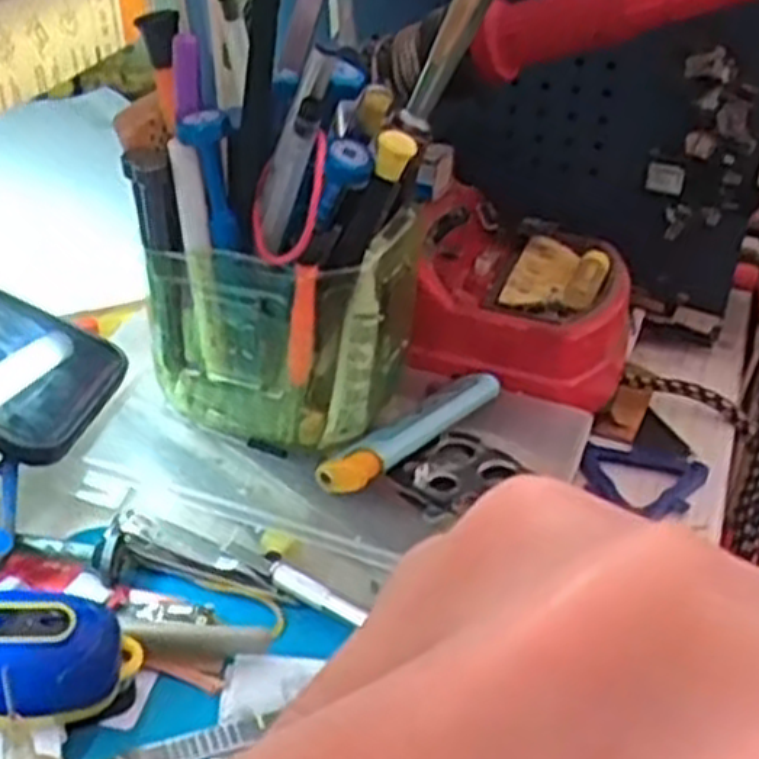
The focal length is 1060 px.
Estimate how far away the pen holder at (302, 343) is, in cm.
38.8
